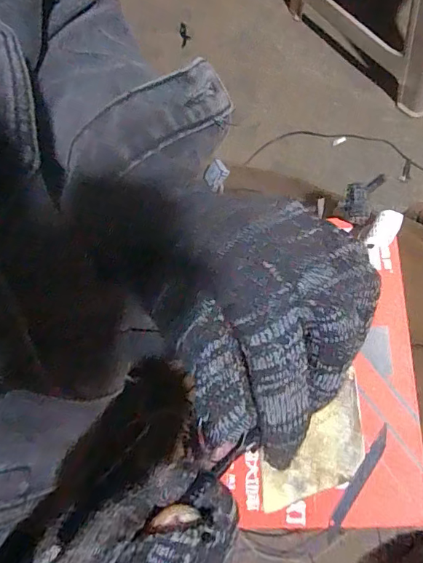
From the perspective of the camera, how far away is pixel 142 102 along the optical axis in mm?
254

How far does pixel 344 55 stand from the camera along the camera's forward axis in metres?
0.760

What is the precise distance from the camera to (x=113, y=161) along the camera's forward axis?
0.781 ft

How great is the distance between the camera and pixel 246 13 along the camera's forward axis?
2.685 feet

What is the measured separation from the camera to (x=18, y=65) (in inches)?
8.43

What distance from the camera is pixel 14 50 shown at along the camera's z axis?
21.3 cm

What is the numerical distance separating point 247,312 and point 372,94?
2.415 feet

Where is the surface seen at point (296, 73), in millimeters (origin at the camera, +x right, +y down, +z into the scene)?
(165, -412, 798)

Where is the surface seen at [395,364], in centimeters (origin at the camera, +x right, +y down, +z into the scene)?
(13.7, 5.5, 33.6)

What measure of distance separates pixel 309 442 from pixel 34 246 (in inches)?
9.04

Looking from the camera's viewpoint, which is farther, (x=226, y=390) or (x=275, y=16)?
(x=275, y=16)

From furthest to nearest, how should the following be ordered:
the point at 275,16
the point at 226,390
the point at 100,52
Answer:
the point at 275,16 → the point at 100,52 → the point at 226,390

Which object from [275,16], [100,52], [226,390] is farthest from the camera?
[275,16]

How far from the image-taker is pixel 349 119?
77.0 centimetres

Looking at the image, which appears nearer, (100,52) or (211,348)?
(211,348)

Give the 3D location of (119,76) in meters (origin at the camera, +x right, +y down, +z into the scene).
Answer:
(-0.058, -0.133, 0.275)

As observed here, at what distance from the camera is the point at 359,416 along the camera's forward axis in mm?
339

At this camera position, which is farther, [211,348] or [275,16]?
[275,16]

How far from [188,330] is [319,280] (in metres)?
0.060

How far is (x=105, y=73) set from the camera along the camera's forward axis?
0.274 metres

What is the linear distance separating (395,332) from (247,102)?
24.48 inches

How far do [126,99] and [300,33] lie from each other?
70.2cm

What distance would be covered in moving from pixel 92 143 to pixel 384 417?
26.6cm
